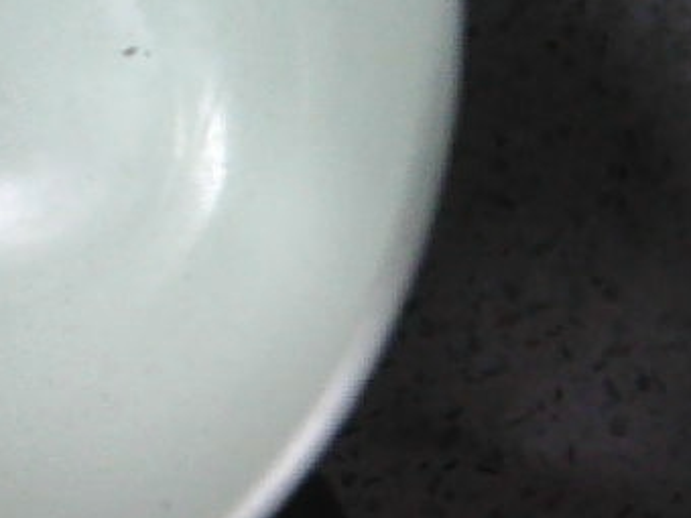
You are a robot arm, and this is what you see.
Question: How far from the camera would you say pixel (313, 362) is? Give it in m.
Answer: ~0.101 metres.

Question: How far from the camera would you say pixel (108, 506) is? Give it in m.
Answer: ~0.114 metres.

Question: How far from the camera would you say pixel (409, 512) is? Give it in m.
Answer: ~0.142 metres.

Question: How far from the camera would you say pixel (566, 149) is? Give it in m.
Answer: ~0.141 metres.

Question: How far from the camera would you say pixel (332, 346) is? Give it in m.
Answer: ~0.098 metres.

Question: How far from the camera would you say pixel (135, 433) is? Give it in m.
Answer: ~0.124 metres.

